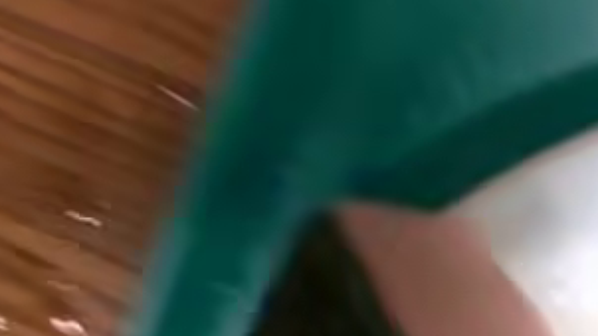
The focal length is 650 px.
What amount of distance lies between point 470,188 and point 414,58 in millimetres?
25

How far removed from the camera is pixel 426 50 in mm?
110

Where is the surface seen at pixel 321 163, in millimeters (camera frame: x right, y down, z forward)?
(4, -1, 118)

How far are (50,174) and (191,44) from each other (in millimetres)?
41

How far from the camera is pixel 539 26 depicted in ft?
0.346

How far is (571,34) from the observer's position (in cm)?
10.5

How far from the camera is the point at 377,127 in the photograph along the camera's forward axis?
0.374 feet

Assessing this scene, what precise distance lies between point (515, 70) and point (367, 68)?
24 mm

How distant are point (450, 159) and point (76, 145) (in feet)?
0.240

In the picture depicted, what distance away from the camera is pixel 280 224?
12.4 cm

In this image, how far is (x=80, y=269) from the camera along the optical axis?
13.6 centimetres

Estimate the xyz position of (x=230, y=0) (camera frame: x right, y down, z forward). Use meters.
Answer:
(-0.012, -0.030, 0.117)

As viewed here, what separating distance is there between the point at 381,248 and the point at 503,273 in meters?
0.023

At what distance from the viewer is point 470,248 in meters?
0.115

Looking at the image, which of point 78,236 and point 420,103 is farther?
point 78,236

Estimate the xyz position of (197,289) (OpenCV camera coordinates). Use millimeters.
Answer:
(-21, 25, 132)

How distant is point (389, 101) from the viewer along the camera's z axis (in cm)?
11.2

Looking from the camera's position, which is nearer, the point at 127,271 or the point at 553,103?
the point at 553,103

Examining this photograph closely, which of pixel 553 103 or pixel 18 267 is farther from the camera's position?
pixel 18 267

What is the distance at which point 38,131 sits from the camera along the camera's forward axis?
130 mm

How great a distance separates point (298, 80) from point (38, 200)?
6.2 centimetres
